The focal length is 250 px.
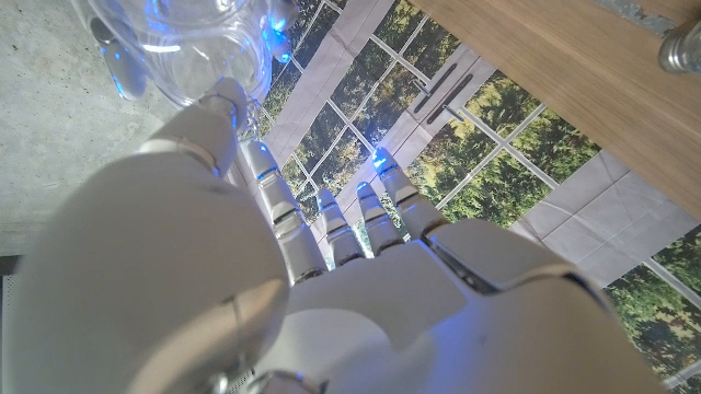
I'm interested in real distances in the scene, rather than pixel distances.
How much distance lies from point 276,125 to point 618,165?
2.812 feet

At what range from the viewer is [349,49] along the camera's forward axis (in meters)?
0.72

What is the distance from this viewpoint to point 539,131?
461mm

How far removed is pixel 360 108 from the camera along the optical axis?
0.68 metres

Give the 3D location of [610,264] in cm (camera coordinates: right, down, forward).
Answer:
(42.7, 9.1, 39.4)

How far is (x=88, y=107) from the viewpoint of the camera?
76.3 cm

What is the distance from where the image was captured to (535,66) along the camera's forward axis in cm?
39.3

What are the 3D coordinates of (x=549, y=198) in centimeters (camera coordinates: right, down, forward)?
(37.0, -0.7, 44.4)

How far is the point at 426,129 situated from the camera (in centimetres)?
57.2

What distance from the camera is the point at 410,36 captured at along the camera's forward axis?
616mm

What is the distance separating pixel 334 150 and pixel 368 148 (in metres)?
0.11

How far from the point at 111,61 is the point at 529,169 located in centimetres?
58.0

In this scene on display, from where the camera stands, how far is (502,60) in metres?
0.46

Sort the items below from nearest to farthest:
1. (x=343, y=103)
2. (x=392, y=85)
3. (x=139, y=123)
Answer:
(x=392, y=85) → (x=343, y=103) → (x=139, y=123)

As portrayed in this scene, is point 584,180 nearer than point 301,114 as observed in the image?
Yes

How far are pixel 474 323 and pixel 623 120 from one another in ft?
1.50

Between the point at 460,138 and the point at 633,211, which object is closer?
the point at 633,211
